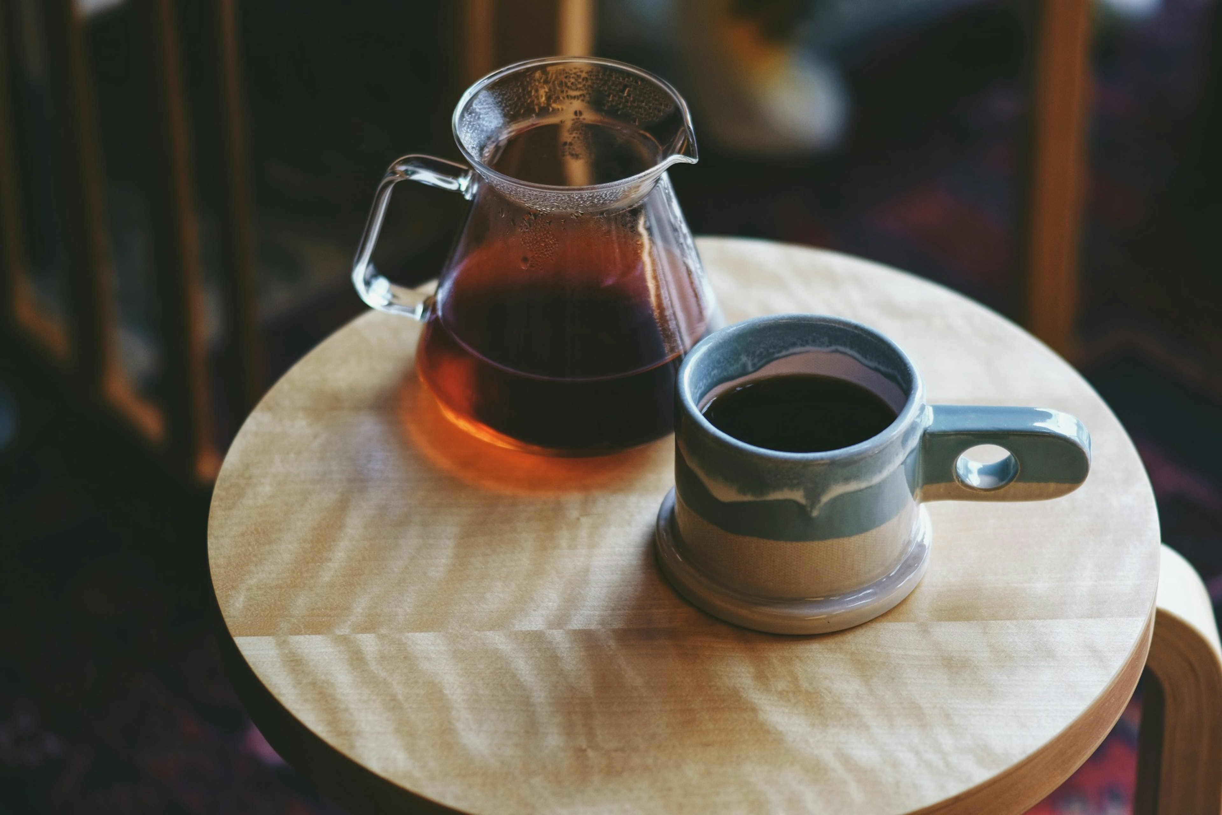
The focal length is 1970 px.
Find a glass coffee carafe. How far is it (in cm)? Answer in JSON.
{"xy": [557, 259], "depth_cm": 75.9}
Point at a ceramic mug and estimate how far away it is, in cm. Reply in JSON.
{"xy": [843, 494], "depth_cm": 68.7}
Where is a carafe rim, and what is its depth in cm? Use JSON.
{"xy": [587, 188], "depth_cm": 73.1}
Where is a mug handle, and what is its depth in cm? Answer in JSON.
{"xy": [1015, 473], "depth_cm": 72.5}
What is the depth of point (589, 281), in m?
0.761
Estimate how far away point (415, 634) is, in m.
0.723
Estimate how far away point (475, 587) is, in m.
0.742
